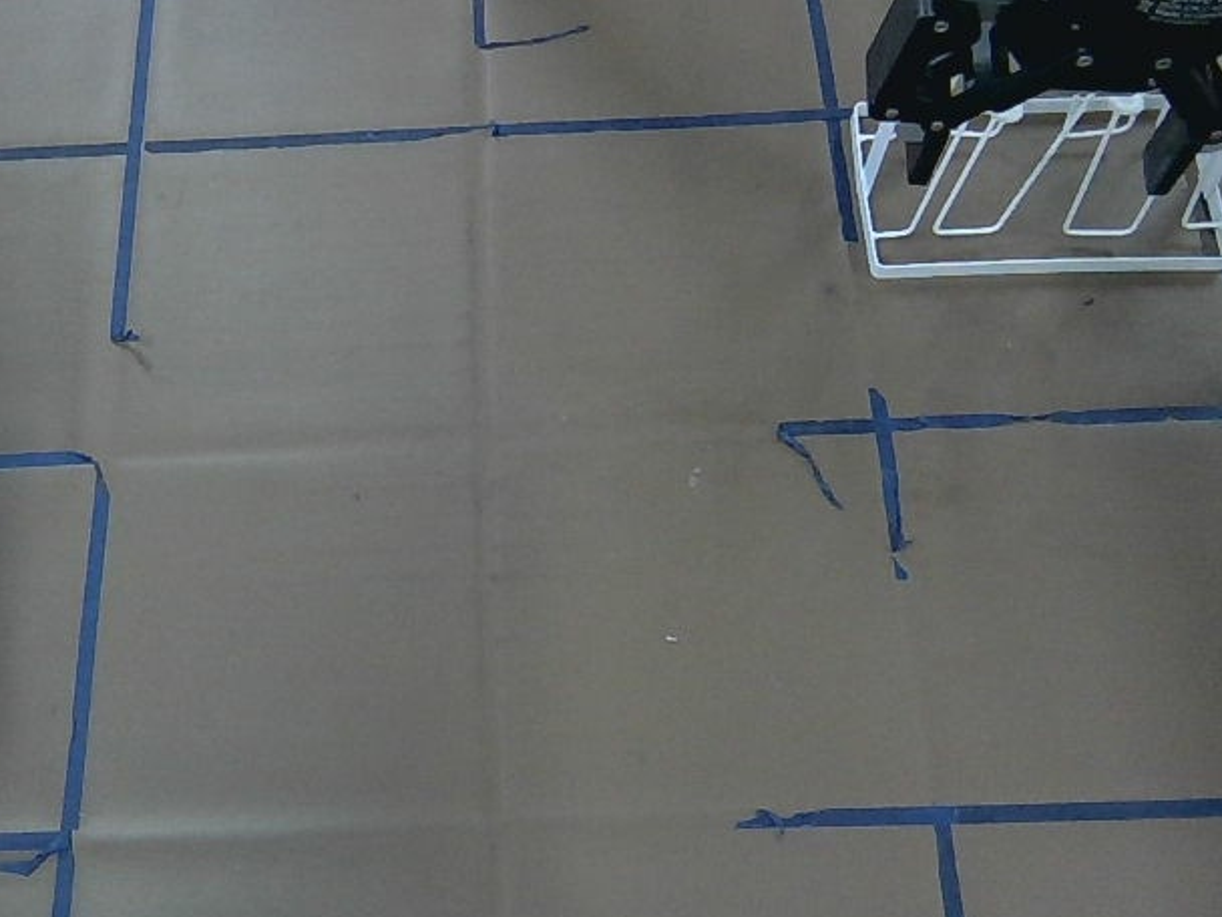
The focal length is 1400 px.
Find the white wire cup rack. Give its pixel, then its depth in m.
(1046, 188), 0.935 m
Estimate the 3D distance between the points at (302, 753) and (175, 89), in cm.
49.3
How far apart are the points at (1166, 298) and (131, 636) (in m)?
0.69
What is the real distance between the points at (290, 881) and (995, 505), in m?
0.47
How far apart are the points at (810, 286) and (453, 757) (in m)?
0.38
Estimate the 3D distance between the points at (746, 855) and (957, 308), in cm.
37.9
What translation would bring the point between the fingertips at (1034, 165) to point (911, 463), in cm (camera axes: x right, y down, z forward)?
5.0, 11.8, 30.4
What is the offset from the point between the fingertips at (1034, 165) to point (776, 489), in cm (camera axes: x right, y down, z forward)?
-3.3, 13.4, 30.3
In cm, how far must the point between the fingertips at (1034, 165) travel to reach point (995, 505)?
34.0
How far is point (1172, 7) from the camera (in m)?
0.42
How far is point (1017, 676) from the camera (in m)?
0.80
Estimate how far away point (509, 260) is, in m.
0.94
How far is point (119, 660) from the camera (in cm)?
83.9
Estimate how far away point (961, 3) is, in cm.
47.1
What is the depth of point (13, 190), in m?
0.99
